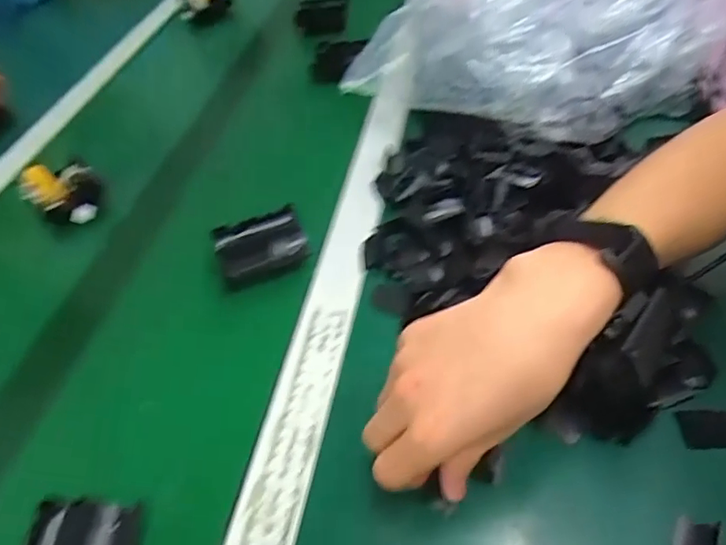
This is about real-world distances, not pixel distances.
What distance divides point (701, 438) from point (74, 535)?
1.262ft

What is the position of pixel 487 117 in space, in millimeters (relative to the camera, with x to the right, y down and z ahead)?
(112, -140, 505)

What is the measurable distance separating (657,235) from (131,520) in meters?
0.35

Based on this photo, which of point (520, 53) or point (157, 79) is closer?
point (520, 53)

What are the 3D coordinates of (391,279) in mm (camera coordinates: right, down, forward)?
(23, 6, 447)

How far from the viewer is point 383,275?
17.90 inches

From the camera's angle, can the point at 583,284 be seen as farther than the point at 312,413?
No

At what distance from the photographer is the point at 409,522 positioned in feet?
1.10

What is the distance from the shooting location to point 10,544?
1.839 ft

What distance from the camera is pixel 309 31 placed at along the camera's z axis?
822 millimetres

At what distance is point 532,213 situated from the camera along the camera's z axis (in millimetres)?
438

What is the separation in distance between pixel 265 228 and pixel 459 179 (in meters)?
0.18

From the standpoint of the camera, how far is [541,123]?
50.6cm

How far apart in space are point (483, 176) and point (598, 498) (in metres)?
0.26

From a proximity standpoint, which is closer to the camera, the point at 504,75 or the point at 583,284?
the point at 583,284

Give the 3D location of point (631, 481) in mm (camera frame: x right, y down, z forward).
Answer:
(164, 127, 340)

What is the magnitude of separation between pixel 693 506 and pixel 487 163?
0.974ft

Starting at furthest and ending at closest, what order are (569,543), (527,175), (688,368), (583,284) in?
(527,175)
(688,368)
(569,543)
(583,284)

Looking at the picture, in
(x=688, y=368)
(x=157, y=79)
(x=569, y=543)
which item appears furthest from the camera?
(x=157, y=79)

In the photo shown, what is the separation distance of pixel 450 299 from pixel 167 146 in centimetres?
112.1

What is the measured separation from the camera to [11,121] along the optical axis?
29.91 inches

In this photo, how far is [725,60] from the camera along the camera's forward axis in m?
0.54

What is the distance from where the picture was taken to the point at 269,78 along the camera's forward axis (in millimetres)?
697
